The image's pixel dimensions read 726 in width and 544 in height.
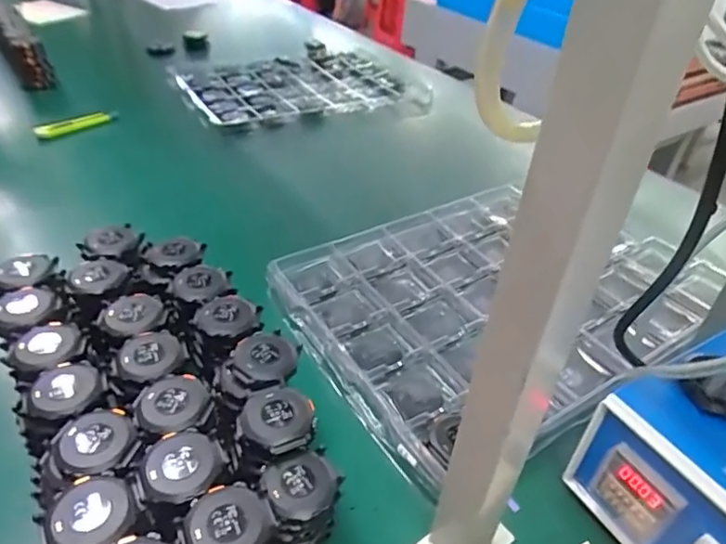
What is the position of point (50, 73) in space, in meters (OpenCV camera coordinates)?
(-0.580, -0.368, 1.018)

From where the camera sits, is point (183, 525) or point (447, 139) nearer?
point (183, 525)

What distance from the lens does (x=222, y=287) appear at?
0.476m

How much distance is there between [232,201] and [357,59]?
40.4cm

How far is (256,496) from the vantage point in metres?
0.329

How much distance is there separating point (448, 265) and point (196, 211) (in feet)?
2.531

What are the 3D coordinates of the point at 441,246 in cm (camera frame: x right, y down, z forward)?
(9.0, -2.9, 63.2)

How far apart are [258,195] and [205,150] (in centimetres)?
20.2

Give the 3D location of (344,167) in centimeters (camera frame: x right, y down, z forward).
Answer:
(-3.9, -22.2, 116.9)

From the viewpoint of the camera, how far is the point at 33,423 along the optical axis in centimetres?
36.7

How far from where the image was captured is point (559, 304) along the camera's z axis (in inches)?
8.93

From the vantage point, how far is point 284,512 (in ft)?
1.096

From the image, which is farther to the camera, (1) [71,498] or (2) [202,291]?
(2) [202,291]

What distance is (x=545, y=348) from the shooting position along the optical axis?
9.60 inches

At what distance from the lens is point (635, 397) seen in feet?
1.242

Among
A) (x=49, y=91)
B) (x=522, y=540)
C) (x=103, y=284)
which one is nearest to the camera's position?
(x=522, y=540)

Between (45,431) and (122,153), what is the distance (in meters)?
0.766

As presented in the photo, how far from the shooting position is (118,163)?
1.050 metres

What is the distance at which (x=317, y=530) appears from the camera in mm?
356

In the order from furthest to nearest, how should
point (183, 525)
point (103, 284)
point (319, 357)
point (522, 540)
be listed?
1. point (319, 357)
2. point (103, 284)
3. point (522, 540)
4. point (183, 525)

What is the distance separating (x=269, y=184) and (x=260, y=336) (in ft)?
2.516

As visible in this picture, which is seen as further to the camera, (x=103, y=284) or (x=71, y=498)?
(x=103, y=284)

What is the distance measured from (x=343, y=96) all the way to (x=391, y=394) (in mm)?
712
